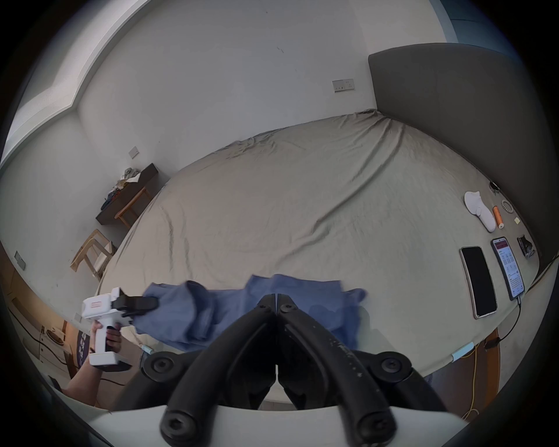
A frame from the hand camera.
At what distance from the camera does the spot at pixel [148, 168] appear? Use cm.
around 135.0 cm
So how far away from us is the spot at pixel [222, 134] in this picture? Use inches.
around 50.2 in
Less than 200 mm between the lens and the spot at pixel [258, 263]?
no
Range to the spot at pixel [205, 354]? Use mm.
around 46 mm
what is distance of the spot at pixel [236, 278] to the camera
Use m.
around 0.350 m
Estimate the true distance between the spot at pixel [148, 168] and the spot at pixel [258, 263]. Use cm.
around 182.2 cm
